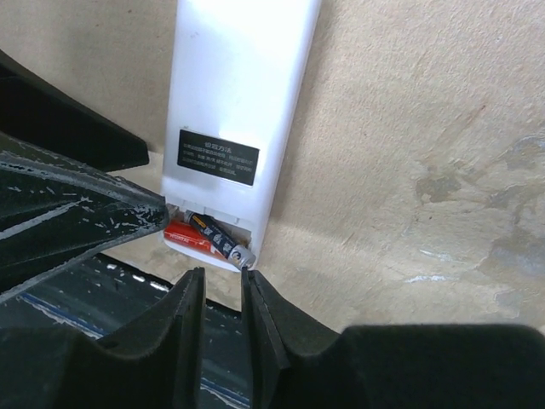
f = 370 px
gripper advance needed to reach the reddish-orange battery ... 0.037 m
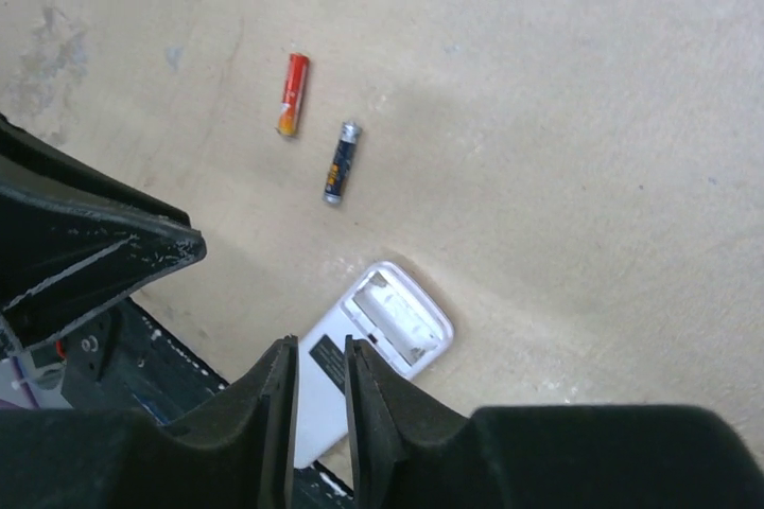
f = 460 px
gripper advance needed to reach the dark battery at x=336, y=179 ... 0.113 m
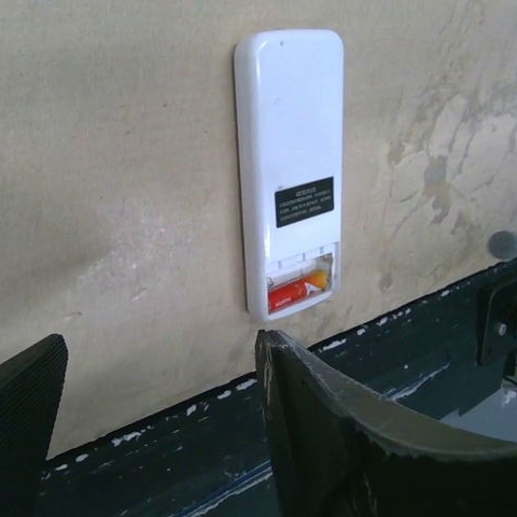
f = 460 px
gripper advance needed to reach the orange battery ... 0.069 m
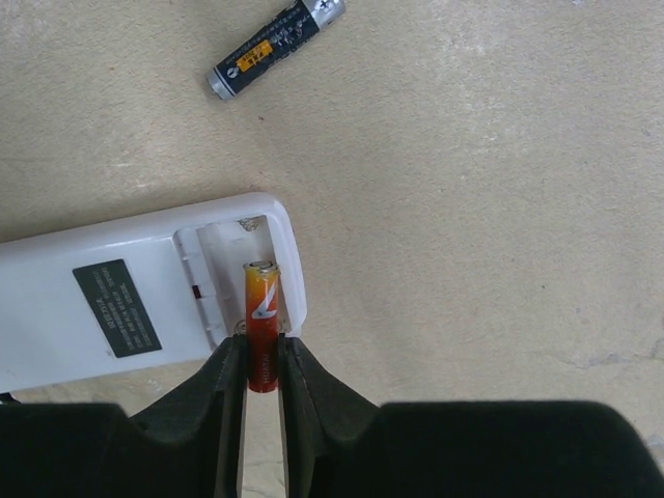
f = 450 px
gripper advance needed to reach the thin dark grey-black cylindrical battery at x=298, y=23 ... 0.044 m
